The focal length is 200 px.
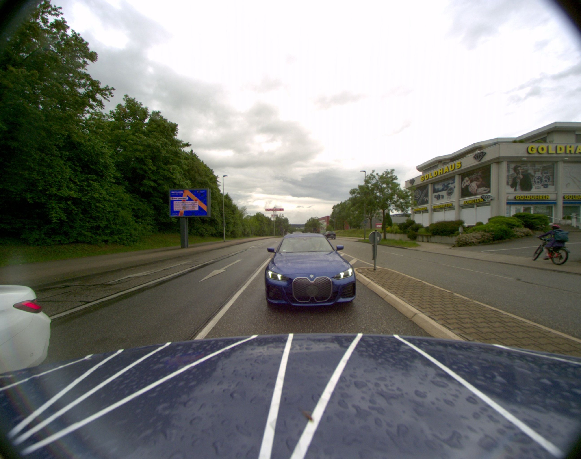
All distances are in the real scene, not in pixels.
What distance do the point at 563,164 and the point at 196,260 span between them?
38.7 metres

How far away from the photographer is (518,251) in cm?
1262

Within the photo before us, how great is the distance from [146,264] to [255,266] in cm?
613

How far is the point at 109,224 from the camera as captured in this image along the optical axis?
16.6 meters

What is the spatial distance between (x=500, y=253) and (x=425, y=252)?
391 cm

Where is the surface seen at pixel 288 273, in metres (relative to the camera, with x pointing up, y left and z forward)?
(-0.80, 0.06, 3.91)

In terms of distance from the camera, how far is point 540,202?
73.9 ft

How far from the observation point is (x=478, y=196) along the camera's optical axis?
25.0 metres

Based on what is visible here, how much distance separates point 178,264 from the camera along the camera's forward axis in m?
11.4

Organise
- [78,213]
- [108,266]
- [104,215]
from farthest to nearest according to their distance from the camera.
[104,215] → [78,213] → [108,266]

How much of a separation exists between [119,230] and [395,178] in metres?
27.6

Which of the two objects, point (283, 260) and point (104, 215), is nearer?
point (283, 260)

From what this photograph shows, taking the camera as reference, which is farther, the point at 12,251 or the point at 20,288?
the point at 12,251

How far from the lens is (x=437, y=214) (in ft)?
106

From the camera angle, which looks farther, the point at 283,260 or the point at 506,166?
the point at 506,166

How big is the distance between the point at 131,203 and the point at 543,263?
94.6 ft

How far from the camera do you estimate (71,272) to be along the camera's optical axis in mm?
8814

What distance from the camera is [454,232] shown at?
22.0 metres

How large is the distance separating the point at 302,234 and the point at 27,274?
21618mm

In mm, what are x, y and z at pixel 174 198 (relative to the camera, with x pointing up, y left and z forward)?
(3178, 11242, 19665)

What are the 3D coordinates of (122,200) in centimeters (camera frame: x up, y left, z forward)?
(267, 1466, 1766)

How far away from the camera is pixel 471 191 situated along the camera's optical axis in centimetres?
2602

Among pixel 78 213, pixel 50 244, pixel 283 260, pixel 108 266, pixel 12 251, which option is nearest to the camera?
pixel 283 260
